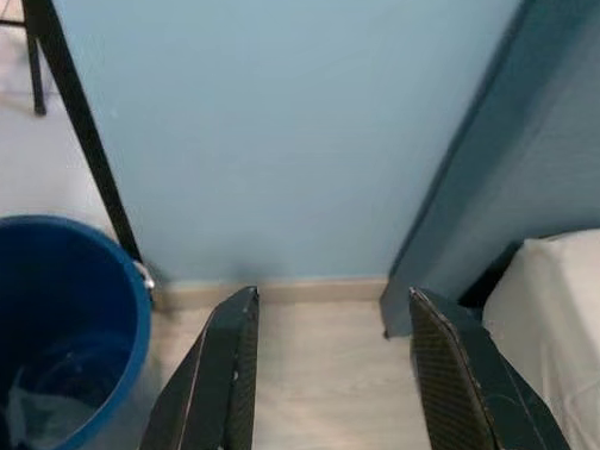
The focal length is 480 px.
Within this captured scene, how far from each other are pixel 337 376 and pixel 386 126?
46.8 cm

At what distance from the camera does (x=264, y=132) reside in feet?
1.802

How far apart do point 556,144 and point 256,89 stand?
0.968ft

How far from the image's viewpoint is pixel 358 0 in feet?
1.403

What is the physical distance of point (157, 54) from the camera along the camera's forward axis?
0.455 m

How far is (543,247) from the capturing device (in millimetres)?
535

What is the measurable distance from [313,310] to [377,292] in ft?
0.406

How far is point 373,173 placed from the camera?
24.60 inches

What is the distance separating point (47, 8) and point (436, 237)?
0.495 meters

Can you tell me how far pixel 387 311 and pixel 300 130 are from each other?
16.62 inches

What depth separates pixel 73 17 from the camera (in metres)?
0.418

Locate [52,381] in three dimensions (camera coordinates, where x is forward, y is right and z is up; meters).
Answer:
(0.761, -0.400, -0.254)

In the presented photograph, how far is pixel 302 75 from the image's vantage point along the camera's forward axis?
489mm

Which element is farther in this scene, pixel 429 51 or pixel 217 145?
pixel 217 145

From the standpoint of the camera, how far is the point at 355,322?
88.5 cm

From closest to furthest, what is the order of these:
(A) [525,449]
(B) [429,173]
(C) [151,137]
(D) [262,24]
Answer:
(A) [525,449]
(D) [262,24]
(C) [151,137]
(B) [429,173]

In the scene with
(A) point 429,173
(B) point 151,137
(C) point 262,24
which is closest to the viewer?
(C) point 262,24

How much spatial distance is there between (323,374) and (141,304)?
1.303ft

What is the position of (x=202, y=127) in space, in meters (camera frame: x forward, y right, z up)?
(0.537, -0.108, 0.108)

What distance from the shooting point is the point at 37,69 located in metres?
1.054

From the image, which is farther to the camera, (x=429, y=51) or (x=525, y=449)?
(x=429, y=51)

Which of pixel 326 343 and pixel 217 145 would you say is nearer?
pixel 217 145

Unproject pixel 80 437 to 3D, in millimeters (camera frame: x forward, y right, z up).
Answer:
(460, -215, -208)
